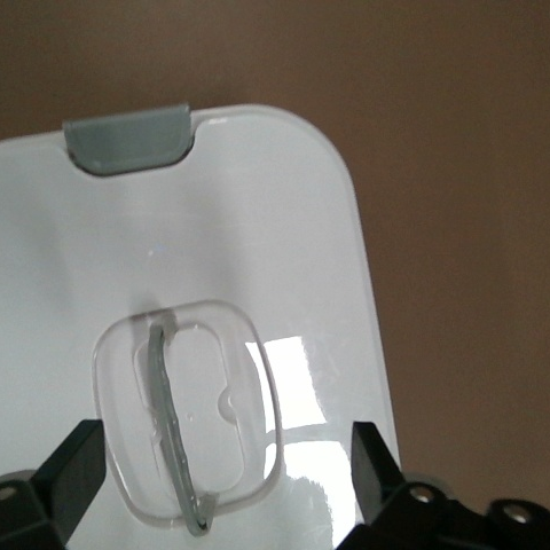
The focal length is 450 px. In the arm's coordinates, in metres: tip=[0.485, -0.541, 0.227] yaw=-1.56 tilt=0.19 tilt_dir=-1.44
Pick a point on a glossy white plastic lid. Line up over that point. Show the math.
Glossy white plastic lid: pixel (41, 252)
Going straight down, the gripper lands at: (209, 383)
Error right in the image ≈ -0.083 m
Error up in the image ≈ 0.075 m
Image right, in the arm's axes = (cos(yaw), sin(yaw)) = (cos(-1.56), sin(-1.56)) = (0.011, -1.000)
Image up, in the arm's axes = (-sin(yaw), cos(yaw)) = (1.000, 0.011)
Move = error right × image right + error up × image up = -0.083 × (0.011, -1.000) + 0.075 × (1.000, 0.011) = (0.074, 0.084) m
Goal = tip + move = (0.485, -0.541) + (0.074, 0.084) = (0.559, -0.457) m
Distance to move = √(0.074² + 0.084²) = 0.112 m
Lined up before the move (within 0.02 m)? 0.112 ≥ 0.02, so no
